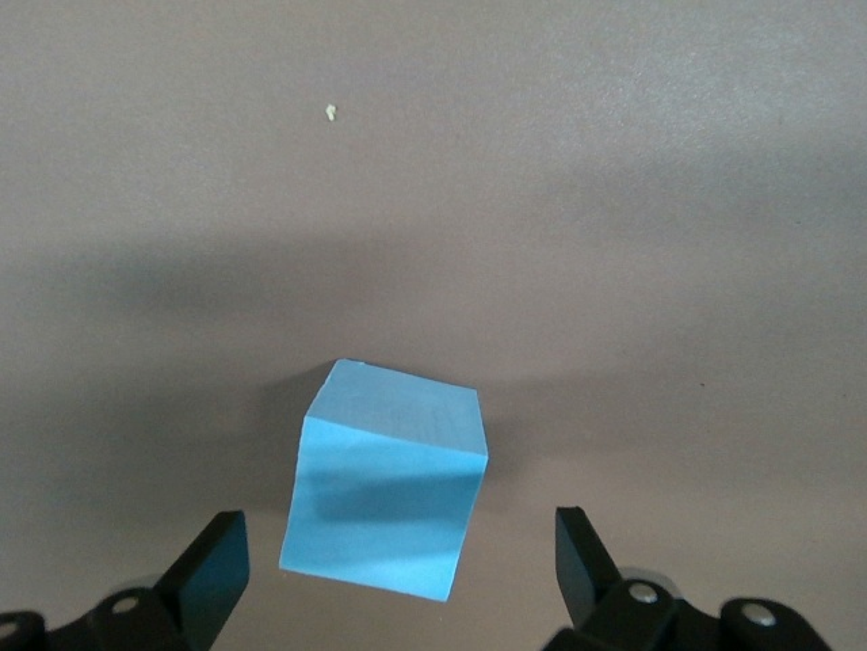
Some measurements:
In the gripper's forward direction, the gap from the tips to the pale crumb at pixel [329, 113] measures 4.9 cm.
The range from the camera to the blue block at pixel [386, 478] is 16.6 cm.
Relative to where the gripper currently aims, the pale crumb at pixel [329, 113] lies 2.9 cm to the left and 13.6 cm up.
In the left-right direction, the blue block at pixel [386, 478] is displaced from the claw by 0.5 cm to the left.
